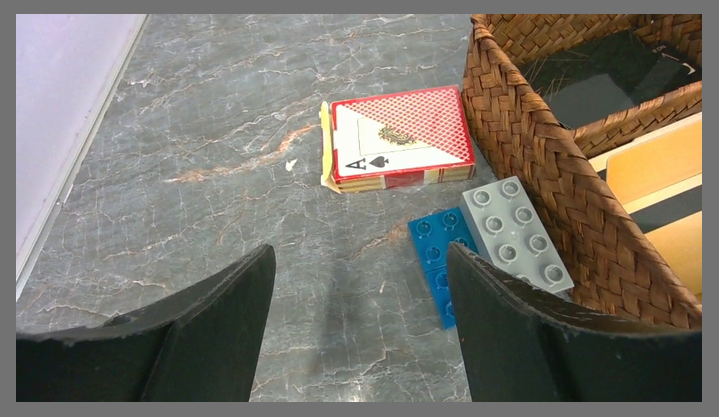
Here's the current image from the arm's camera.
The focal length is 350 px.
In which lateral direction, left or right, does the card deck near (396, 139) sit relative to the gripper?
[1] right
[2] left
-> [1]
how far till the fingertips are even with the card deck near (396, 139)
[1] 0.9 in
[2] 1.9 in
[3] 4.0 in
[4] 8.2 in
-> [3]
